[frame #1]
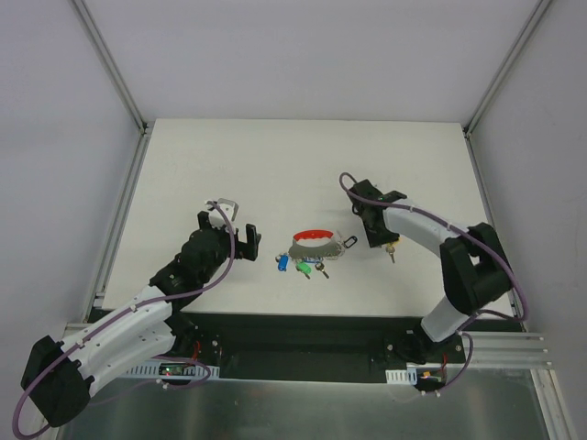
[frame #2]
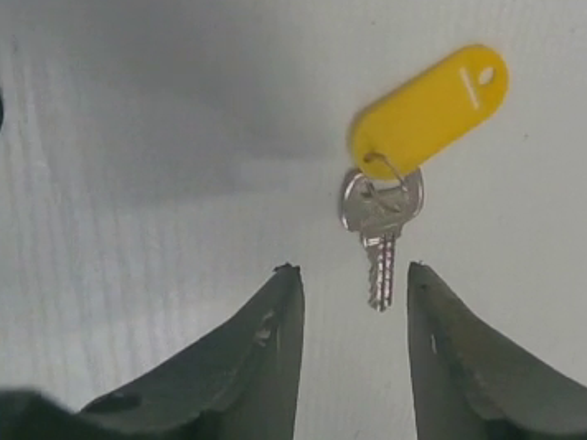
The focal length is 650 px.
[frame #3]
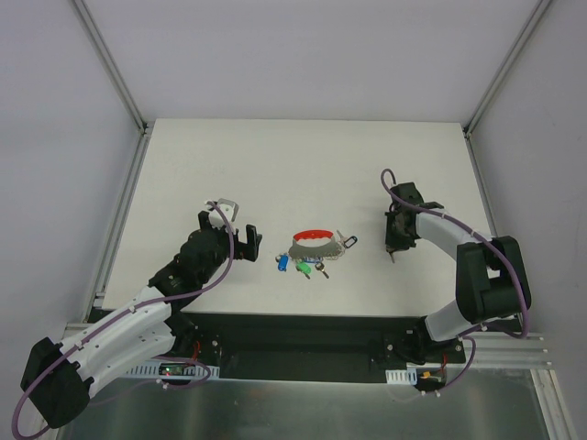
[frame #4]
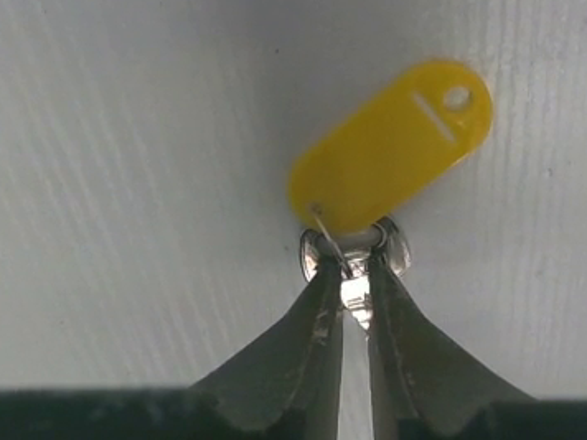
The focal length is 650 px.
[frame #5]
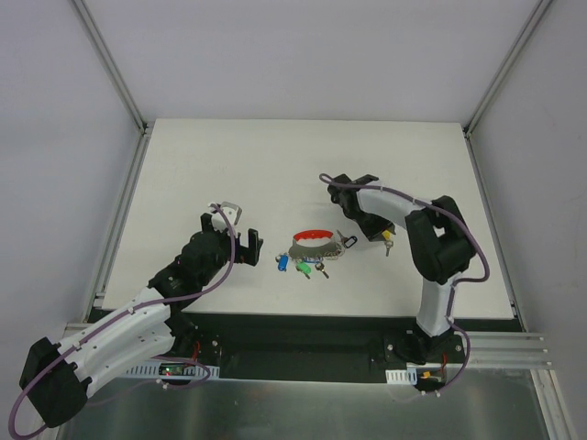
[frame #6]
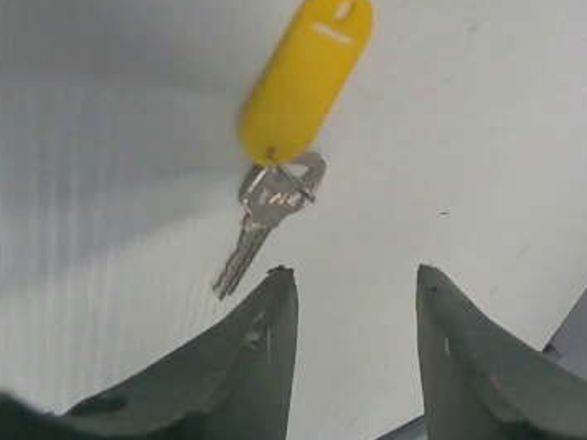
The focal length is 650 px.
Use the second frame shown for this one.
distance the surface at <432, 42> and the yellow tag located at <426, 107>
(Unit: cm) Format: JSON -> {"estimate_cm": 1.7}
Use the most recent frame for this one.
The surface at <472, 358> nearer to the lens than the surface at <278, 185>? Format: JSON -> {"estimate": true}
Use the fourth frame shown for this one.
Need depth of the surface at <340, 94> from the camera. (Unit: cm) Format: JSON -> {"estimate_cm": 13.0}
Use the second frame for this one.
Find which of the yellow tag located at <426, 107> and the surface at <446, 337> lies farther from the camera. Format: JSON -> {"estimate": "yellow tag located at <426, 107>"}
